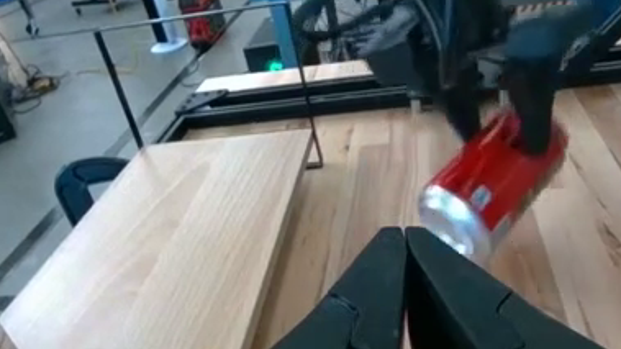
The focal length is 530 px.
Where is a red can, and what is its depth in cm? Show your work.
Location: (475, 197)
Edges: (460, 151), (528, 205)
Size in pixels = sqrt((528 - 460)^2 + (205 - 151)^2) = 87 px
Real size ≈ 6.1 cm
Distance = focal length * real size / size in pixels = 530 * 6.1 / 87 = 37.2 cm
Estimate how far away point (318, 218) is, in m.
0.502
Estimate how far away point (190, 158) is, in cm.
55.3
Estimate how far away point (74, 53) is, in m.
4.399
